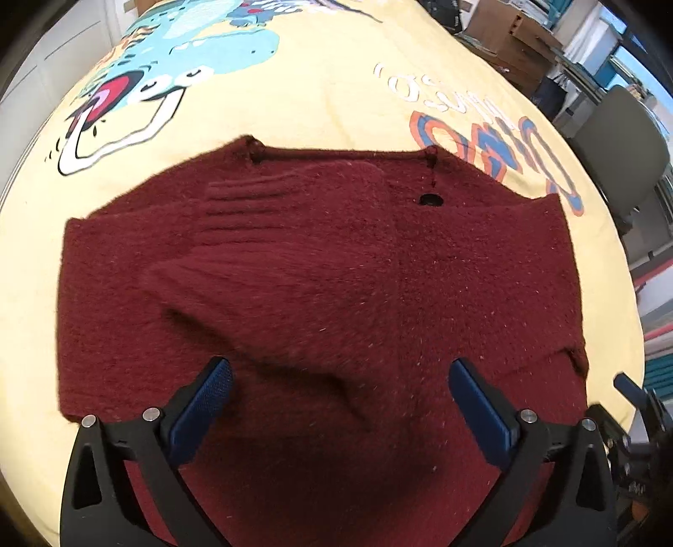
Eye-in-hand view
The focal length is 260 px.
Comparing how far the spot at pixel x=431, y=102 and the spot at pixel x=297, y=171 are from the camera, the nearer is the spot at pixel x=297, y=171.
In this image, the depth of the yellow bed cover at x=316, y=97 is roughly 24.4 centimetres.
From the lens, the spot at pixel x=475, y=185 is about 21.2 centimetres away.
